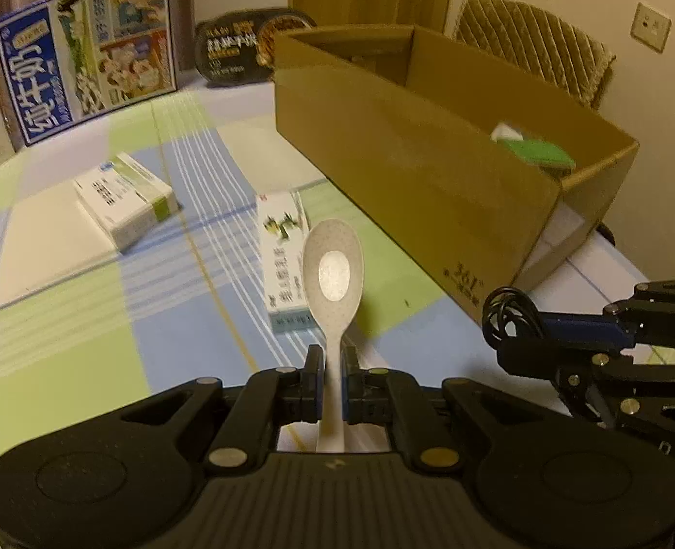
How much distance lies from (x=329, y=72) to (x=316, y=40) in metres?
0.12

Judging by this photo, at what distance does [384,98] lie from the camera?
23.5 centimetres

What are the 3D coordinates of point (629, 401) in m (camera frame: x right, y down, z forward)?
(0.094, 0.042, 0.083)

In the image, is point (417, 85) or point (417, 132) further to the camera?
point (417, 85)

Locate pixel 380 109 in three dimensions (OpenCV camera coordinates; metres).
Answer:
(0.032, -0.120, 0.245)

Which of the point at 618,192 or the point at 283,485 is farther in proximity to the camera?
the point at 618,192

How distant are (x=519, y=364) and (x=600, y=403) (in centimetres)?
4.6

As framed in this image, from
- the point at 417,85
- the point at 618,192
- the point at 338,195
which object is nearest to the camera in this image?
the point at 338,195

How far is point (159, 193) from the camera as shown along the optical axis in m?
0.29

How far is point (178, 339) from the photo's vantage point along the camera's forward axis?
0.762 ft

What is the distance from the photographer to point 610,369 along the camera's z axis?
0.327 feet

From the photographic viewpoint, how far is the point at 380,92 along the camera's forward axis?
236mm

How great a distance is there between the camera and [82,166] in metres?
0.36

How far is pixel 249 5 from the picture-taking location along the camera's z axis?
2.366 feet

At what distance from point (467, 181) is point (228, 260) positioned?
19.0 centimetres

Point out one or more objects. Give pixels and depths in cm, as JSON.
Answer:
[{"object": "checked tablecloth", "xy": [65, 307], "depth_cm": 23.6}, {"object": "long white ointment box", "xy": [283, 268], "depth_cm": 24.7}, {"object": "chair", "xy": [536, 45], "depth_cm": 61.9}, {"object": "white-green medicine box", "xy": [126, 203], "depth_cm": 28.3}, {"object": "dark noodle bowl", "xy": [249, 45], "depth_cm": 48.6}, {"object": "pale speckled spoon", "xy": [333, 273], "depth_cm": 19.7}]

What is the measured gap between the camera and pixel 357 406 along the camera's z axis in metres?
0.10

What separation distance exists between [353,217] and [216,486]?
0.969 feet
